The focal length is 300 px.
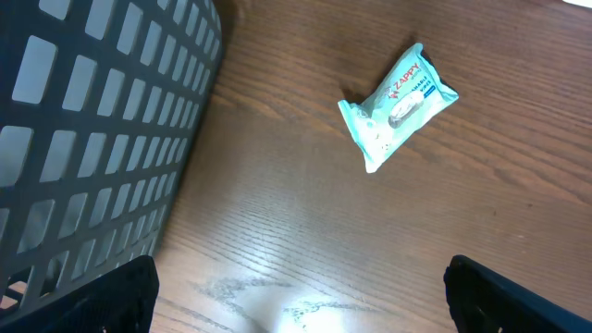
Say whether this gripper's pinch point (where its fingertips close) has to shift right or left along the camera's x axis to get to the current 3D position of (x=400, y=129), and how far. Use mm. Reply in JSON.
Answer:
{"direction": "right", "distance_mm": 103}

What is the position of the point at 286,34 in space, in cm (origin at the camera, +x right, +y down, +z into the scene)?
(-1.5, -15.2, 34.3)

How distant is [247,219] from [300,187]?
0.240 ft

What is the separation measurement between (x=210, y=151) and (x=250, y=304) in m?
0.189

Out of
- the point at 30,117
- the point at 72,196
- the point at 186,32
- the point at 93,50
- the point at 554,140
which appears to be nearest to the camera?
the point at 30,117

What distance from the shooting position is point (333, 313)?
350 mm

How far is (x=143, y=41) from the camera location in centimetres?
18.1

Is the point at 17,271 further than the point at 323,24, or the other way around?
the point at 323,24

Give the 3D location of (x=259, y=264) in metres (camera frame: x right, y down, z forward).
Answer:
(-0.047, 0.114, 0.354)

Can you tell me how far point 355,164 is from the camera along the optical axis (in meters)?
0.342

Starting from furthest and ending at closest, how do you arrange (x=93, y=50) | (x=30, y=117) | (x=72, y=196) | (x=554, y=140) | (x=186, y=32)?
(x=554, y=140), (x=186, y=32), (x=72, y=196), (x=93, y=50), (x=30, y=117)

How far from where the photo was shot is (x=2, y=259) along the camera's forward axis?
0.428 feet

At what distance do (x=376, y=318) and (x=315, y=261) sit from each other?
9.6cm

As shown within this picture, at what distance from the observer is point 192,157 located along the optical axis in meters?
0.356

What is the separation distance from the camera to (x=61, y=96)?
135 millimetres

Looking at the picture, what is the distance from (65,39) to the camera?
0.415 ft

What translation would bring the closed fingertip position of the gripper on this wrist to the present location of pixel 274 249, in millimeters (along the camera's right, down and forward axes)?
(-28, 62, 257)

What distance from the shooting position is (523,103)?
32.6cm

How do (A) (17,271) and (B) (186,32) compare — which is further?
(B) (186,32)

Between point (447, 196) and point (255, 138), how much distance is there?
227 mm

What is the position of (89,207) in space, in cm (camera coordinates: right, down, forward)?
(-13.1, 2.5, 18.6)

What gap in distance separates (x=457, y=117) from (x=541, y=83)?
0.096 meters

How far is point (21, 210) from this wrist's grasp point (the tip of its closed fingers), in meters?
0.130

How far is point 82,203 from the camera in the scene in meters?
0.178

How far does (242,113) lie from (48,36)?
234 millimetres

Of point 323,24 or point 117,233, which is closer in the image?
point 117,233

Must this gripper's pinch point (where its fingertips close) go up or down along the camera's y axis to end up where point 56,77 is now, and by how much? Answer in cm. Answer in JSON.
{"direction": "up", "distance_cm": 7.3}
